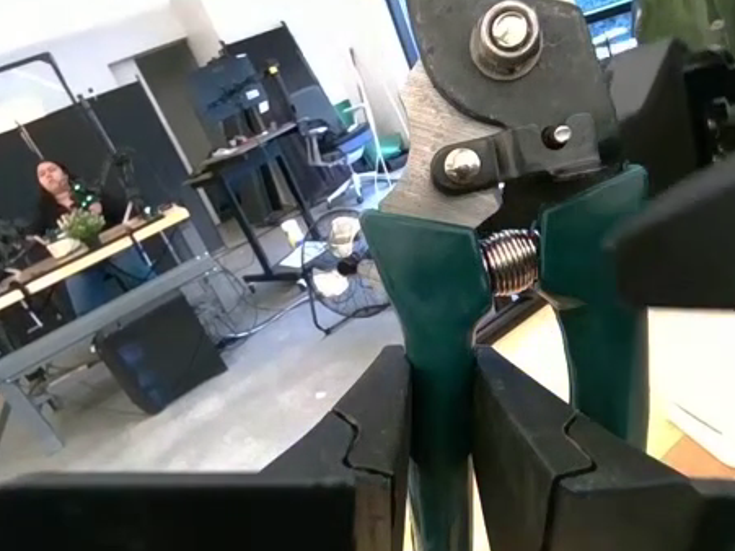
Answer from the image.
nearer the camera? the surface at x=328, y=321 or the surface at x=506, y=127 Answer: the surface at x=506, y=127
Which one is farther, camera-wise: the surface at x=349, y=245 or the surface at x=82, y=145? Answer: the surface at x=82, y=145
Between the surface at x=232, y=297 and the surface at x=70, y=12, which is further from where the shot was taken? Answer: the surface at x=70, y=12
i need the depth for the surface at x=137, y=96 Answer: 3.71 m
